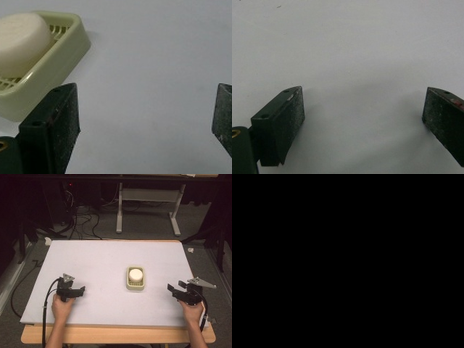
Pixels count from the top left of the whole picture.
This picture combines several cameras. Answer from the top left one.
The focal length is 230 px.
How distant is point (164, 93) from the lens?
0.200 metres

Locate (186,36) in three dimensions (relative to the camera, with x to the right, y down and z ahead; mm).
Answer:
(74, -54, 245)

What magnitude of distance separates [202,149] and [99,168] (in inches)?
2.90

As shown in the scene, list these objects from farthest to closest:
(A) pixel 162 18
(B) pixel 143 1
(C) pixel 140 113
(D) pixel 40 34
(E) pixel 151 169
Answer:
(B) pixel 143 1
(A) pixel 162 18
(D) pixel 40 34
(C) pixel 140 113
(E) pixel 151 169

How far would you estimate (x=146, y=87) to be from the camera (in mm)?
208

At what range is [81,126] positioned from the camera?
7.62 inches

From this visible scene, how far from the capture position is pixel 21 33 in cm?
20.8

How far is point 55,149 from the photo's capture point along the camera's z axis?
0.075m

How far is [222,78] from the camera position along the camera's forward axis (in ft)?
0.653

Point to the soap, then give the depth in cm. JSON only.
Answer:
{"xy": [14, 43], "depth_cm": 20.1}

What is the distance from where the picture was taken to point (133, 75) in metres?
0.222

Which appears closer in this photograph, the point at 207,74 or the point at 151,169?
the point at 151,169

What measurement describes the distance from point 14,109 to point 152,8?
199 millimetres

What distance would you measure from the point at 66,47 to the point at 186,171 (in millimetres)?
152

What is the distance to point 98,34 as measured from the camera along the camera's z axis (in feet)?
0.908

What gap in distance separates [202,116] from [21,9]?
0.313m

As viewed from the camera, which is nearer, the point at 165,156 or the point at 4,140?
the point at 4,140

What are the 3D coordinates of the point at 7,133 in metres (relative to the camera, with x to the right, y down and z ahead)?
(-0.093, 0.040, 0.204)
